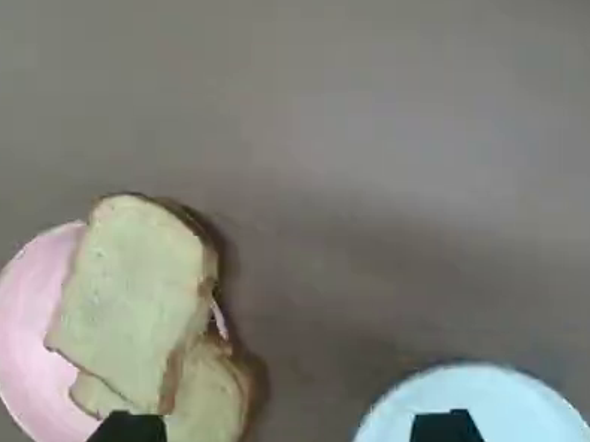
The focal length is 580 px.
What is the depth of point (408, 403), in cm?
43.1
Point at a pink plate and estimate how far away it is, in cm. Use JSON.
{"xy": [33, 378], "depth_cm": 47.3}
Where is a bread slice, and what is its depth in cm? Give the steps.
Position in the image: (142, 274)
Endpoints: (68, 275), (205, 328)
Size in pixels = √((205 − 68)² + (328 − 275)²) = 147 px
True size ≈ 11.2 cm
Depth = focal length × true size / size in pixels = 580 × 11.2 / 147 = 44.2 cm
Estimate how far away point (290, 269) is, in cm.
44.7
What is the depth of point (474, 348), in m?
0.430
